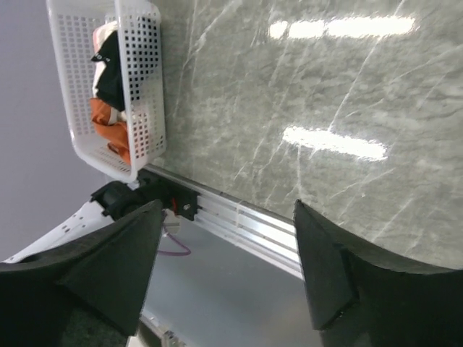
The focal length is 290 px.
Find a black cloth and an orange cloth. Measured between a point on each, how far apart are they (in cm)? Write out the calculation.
Black cloth: pixel (110, 92), depth ≈ 49.0 cm
Orange cloth: pixel (114, 133), depth ≈ 52.7 cm
Gap in the image plane ≈ 6.7 cm
Depth gap = 52.7 - 49.0 = 3.7 cm
Straight-line distance = sqrt(gap in the image plane^2 + depth gap^2) = sqrt(6.7^2 + 3.7^2) = 7.7 cm
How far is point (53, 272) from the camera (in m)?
0.063
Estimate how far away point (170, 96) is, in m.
0.554
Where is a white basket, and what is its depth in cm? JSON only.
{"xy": [74, 18], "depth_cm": 58.3}
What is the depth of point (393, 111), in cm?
31.6
